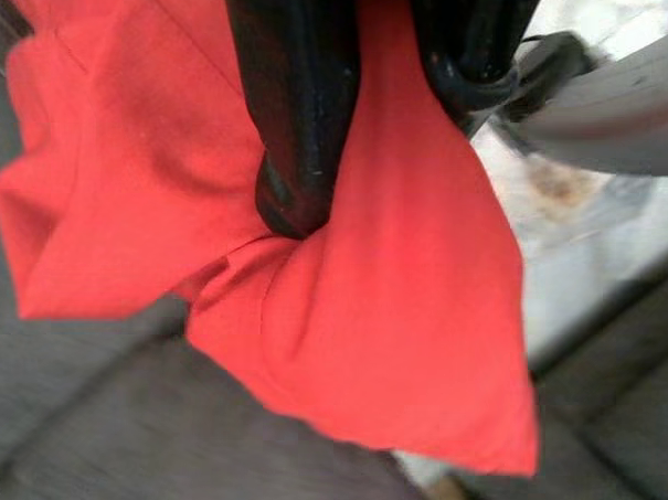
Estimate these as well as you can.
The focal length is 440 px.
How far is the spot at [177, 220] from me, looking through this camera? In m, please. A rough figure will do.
0.10 m.
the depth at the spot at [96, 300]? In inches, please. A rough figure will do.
5 in.
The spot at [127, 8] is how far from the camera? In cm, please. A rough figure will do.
9 cm.
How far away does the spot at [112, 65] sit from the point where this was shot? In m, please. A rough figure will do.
0.09 m.
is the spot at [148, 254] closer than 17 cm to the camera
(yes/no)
Yes.
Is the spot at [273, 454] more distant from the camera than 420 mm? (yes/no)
No.
